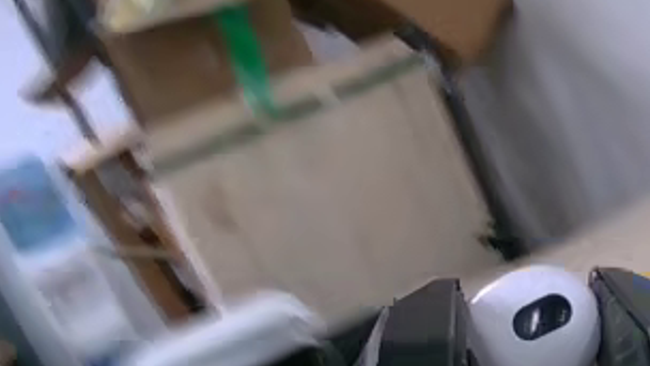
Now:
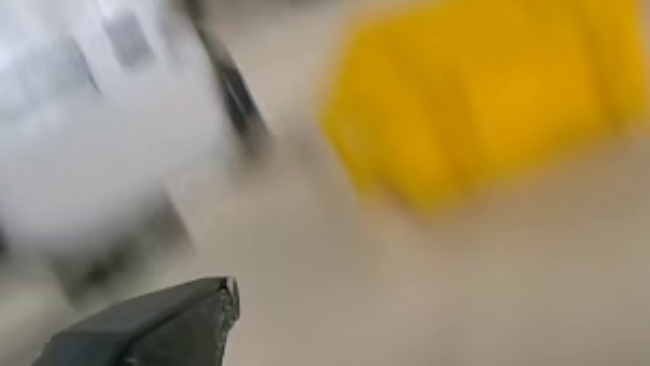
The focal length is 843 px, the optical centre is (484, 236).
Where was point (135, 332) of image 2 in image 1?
on the gripper
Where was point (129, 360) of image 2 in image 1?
on the gripper
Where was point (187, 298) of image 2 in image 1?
on the gripper
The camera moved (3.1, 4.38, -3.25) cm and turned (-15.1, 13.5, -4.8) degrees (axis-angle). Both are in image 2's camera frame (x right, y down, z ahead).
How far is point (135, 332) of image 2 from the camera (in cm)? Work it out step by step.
Match in image 1: it moves with the camera, so can't triangulate
Depth ~ 7.5 cm
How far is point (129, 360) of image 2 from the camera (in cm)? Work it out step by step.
Match in image 1: it moves with the camera, so can't triangulate
Depth ~ 7.2 cm
